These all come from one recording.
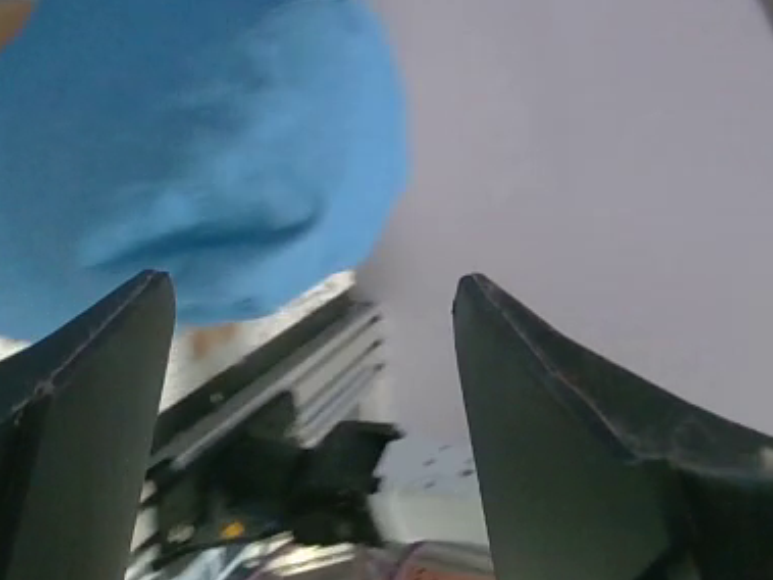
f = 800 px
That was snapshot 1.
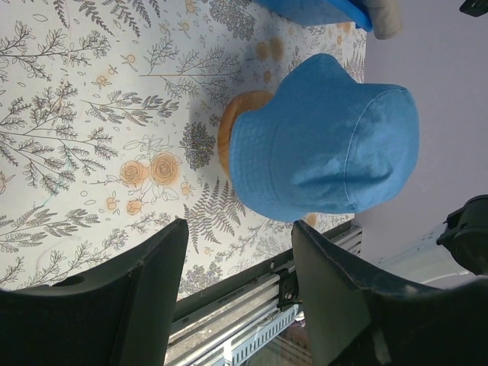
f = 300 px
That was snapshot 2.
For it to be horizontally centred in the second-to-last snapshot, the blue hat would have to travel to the right.
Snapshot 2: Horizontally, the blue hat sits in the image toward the right.
